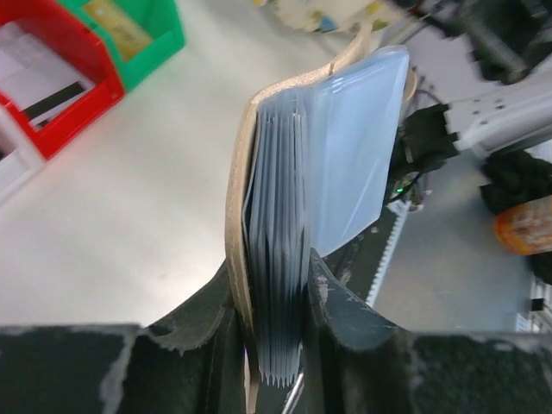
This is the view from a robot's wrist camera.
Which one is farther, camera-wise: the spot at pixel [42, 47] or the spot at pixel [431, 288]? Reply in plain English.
For the spot at pixel [42, 47] versus the spot at pixel [431, 288], the deeper object is the spot at pixel [431, 288].

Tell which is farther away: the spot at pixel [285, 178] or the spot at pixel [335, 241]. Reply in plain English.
Looking at the spot at pixel [285, 178] and the spot at pixel [335, 241], the one further back is the spot at pixel [335, 241].

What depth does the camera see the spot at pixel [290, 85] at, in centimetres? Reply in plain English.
The distance from the camera to the spot at pixel [290, 85] is 12.8 cm.

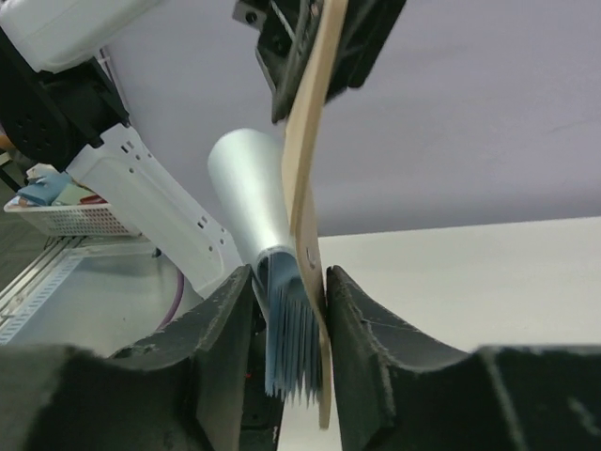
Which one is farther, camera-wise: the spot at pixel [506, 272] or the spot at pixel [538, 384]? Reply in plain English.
For the spot at pixel [506, 272] versus the spot at pixel [538, 384], the deeper object is the spot at pixel [506, 272].

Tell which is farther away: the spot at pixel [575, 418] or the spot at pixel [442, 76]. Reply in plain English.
Looking at the spot at pixel [575, 418] and the spot at pixel [442, 76], the one further back is the spot at pixel [442, 76].

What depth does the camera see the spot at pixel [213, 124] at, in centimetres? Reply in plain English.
The distance from the camera to the spot at pixel [213, 124] is 69.9 cm.

